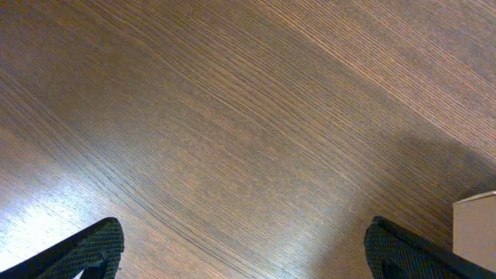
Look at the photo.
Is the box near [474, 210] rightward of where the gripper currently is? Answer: yep
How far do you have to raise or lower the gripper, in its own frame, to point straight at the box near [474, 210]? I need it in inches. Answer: down: 3.7 in
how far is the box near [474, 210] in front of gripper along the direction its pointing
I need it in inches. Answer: 4.6 in
